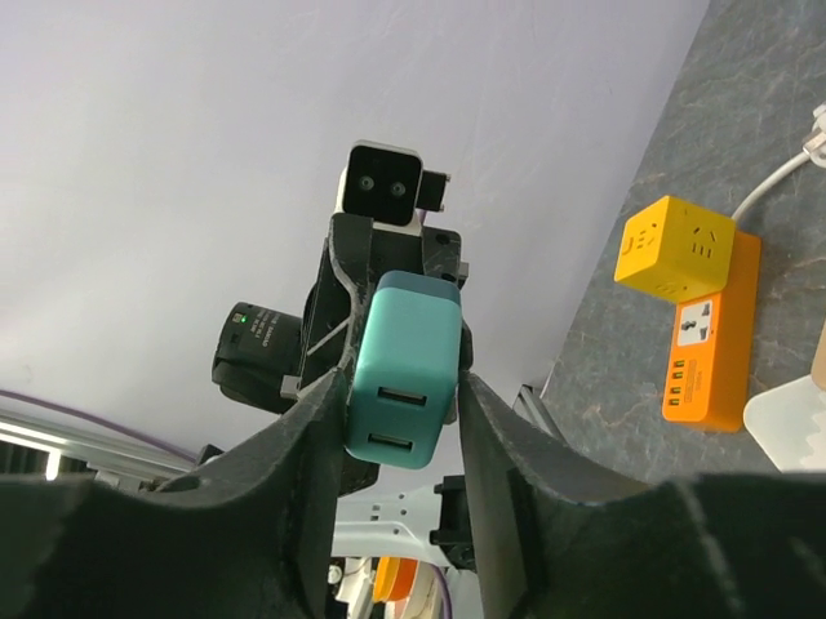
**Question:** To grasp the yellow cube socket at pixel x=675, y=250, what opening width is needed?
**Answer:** I'd estimate 8.1 centimetres.

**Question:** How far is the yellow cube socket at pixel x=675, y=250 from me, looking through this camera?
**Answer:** Depth: 36.9 centimetres.

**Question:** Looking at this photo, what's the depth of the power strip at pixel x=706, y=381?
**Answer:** It's roughly 36.6 centimetres from the lens.

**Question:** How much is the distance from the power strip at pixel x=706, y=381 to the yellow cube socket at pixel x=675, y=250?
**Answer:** The distance is about 9.8 centimetres.

